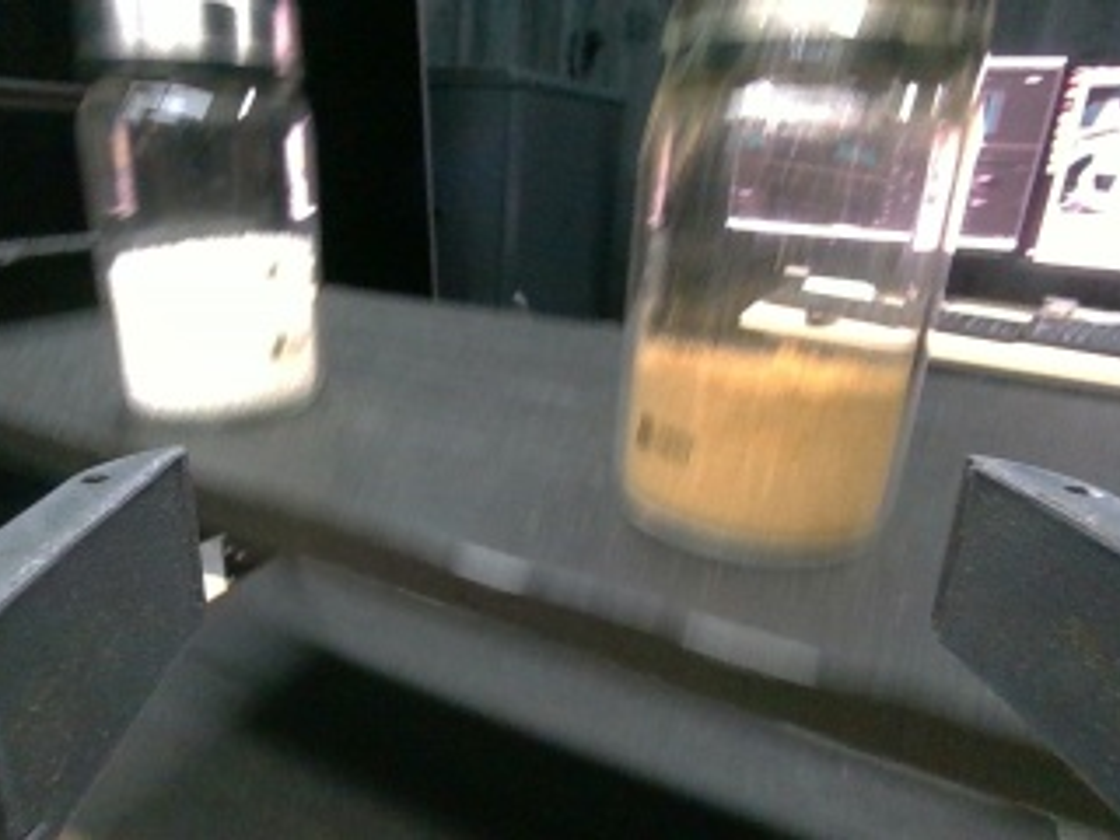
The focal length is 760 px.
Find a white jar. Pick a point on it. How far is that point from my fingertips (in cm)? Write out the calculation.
Where the fingertips would meet: at (556, 463), depth: about 11.2 cm
White jar: at (211, 229), depth: about 18.6 cm
Ahead = object depth - fingertip depth = 18.6 - 11.2 = 7.4 cm
Right of the fingertips: about -7.8 cm
Down from the fingertips: about -5.3 cm
Total distance = sqrt(ahead^2 + right^2 + down^2) = sqrt(7.4^2 + (-7.8)^2 + (-5.3)^2) = 12.0 cm
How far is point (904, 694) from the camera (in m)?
0.12
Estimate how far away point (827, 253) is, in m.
0.14
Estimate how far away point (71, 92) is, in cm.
117.8
